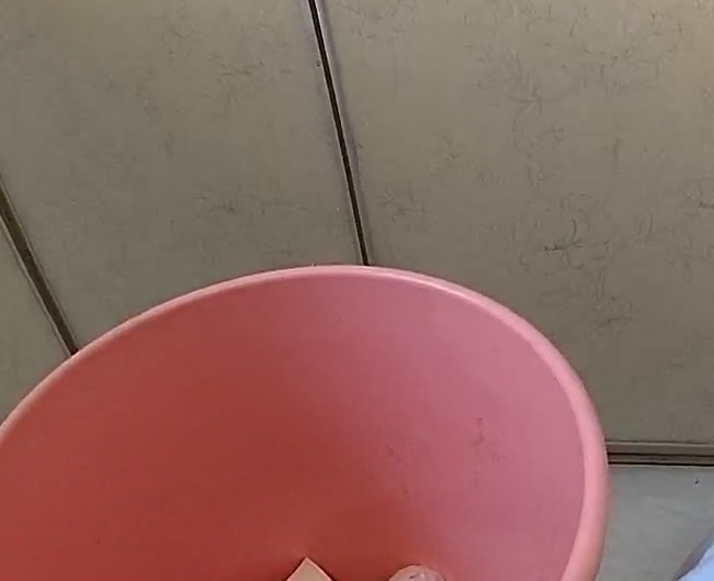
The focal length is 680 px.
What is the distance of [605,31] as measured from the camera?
0.48 meters

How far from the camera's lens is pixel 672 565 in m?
0.62

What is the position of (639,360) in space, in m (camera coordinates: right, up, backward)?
(0.290, -0.060, -0.650)

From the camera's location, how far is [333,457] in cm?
33.0

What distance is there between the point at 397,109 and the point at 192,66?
179 mm

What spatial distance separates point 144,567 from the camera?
293 millimetres

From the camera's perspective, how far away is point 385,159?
23.11 inches

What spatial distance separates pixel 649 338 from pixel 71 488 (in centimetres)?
56.2

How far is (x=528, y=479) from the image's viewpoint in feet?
0.79

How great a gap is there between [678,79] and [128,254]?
551 mm

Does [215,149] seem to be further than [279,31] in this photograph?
Yes

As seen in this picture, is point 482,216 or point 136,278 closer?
point 482,216

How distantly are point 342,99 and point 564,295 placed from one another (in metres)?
0.27

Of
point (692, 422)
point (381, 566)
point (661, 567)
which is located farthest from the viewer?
point (692, 422)

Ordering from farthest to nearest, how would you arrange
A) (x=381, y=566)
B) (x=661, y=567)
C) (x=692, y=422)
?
(x=692, y=422)
(x=661, y=567)
(x=381, y=566)

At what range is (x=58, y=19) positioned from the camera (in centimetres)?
54.5

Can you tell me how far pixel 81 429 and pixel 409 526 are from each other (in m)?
0.18

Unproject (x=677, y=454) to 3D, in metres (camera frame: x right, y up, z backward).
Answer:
(0.376, -0.172, -0.710)

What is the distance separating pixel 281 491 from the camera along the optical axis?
1.115ft

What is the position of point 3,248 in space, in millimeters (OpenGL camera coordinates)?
(-383, 63, -674)

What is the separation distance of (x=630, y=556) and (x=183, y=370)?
568 millimetres

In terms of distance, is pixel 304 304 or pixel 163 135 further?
pixel 163 135

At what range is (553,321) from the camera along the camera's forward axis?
647mm
